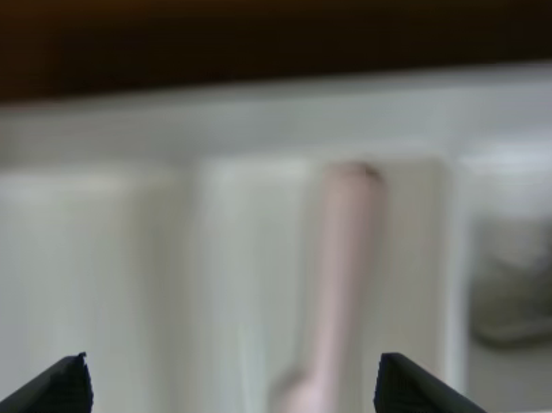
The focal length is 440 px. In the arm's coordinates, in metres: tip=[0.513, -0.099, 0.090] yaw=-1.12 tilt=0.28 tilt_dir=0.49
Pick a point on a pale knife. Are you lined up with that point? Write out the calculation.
Pale knife: at (337, 290)
Where the gripper would land: (237, 263)
Gap right in the image ≈ 0.043 m
Gap up in the image ≈ -0.011 m
Image right, in the arm's axes = (cos(yaw), sin(yaw)) = (cos(-1.12), sin(-1.12)) = (0.436, -0.900)
Image up, in the arm's axes = (-sin(yaw), cos(yaw)) = (0.900, 0.436)
Move = gap right × image right + gap up × image up = 0.043 × (0.436, -0.900) + (-0.011) × (0.900, 0.436) = (0.009, -0.043) m
Target = tip + move = (0.513, -0.099) + (0.009, -0.043) = (0.522, -0.142) m
Length of the move = √(0.009² + (-0.043)²) = 0.044 m
Lined up (within 0.02 m)? 0.044 ≥ 0.02, so no
